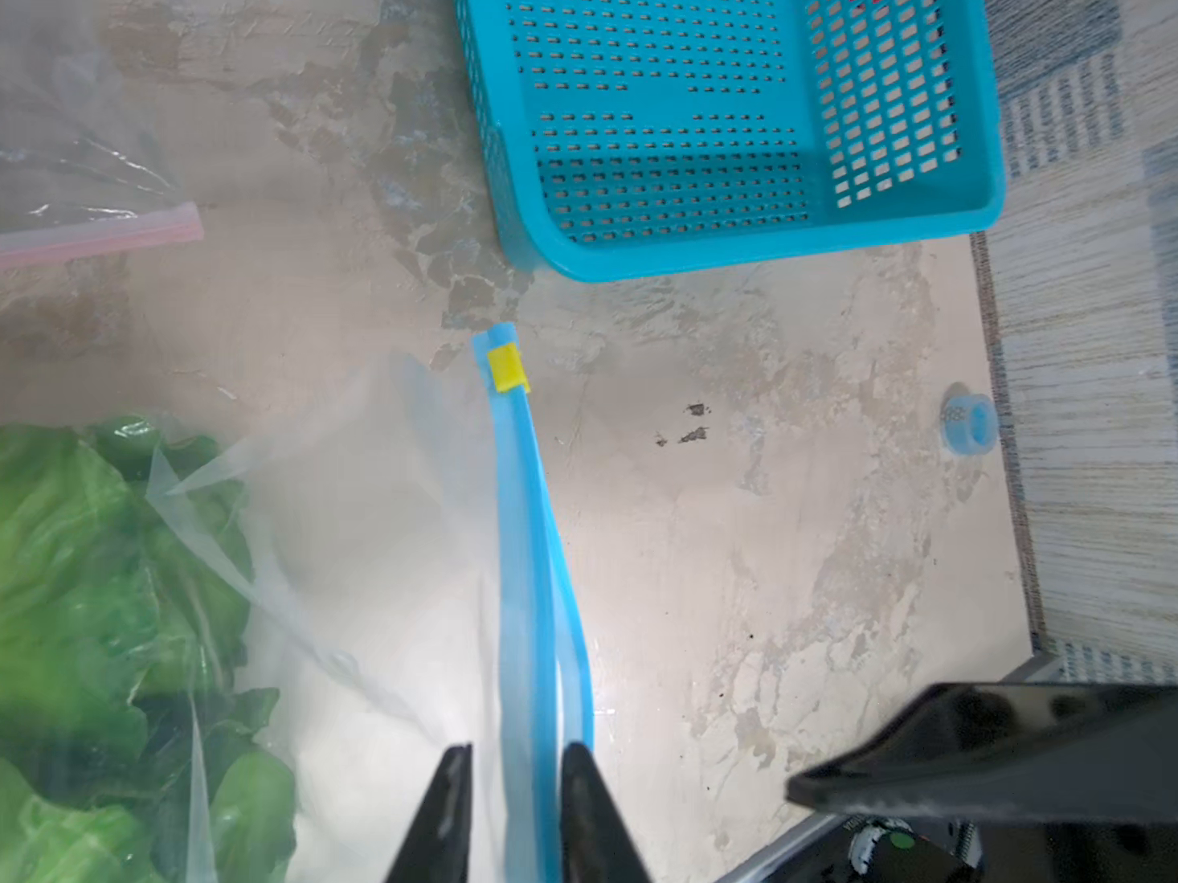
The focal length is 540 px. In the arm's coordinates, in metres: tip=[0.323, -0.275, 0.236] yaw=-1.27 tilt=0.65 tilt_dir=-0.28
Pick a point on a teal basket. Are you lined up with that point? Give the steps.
Teal basket: at (702, 128)
Where the gripper would land if it went straight down: (520, 766)
Error right in the image ≈ 0.229 m
Error up in the image ≈ 0.291 m
Image right, in the arm's axes = (cos(yaw), sin(yaw)) = (cos(-1.27), sin(-1.27)) = (0.296, -0.955)
Image up, in the arm's axes = (-sin(yaw), cos(yaw)) = (0.955, 0.296)
Move = error right × image right + error up × image up = 0.229 × (0.296, -0.955) + 0.291 × (0.955, 0.296) = (0.346, -0.133) m
New position = tip + move = (0.323, -0.275) + (0.346, -0.133) = (0.669, -0.408) m
Distance to move = √(0.346² + (-0.133)²) = 0.371 m
Lined up (within 0.02 m)? 0.371 ≥ 0.02, so no
